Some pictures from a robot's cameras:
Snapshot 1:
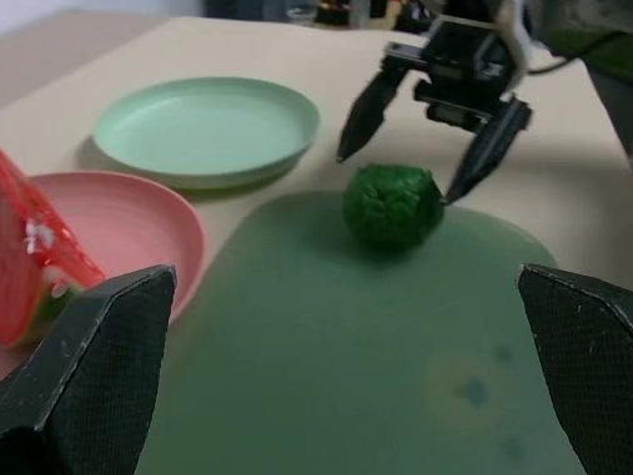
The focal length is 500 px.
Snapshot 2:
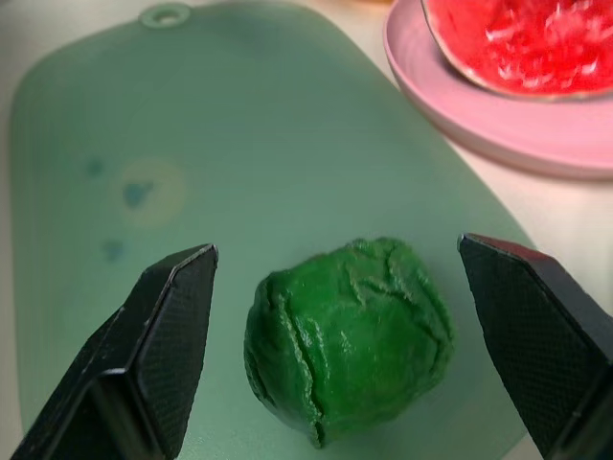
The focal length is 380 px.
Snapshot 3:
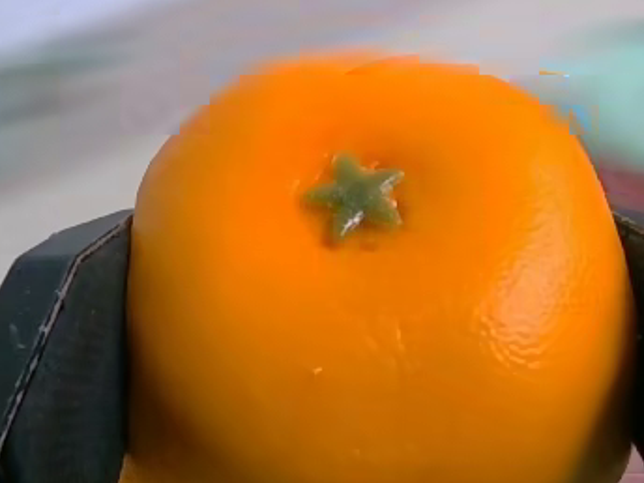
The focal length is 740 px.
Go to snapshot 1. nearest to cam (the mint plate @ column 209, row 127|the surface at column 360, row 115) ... The surface at column 360, row 115
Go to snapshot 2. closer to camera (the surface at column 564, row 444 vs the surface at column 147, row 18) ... The surface at column 564, row 444
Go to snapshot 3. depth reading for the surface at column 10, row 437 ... 2.3 inches
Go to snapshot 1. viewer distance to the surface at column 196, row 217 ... 12.0 inches
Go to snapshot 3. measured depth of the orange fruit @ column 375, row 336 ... 2.9 inches
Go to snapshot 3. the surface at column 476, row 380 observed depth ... 2.8 inches
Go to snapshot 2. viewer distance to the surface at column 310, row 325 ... 3.8 inches
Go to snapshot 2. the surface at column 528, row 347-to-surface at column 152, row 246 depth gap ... 3.9 inches
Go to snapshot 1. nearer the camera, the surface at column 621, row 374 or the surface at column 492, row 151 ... The surface at column 621, row 374
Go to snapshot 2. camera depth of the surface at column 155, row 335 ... 2.4 inches
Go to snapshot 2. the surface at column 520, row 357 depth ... 2.9 inches
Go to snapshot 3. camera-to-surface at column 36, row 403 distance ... 2.5 inches
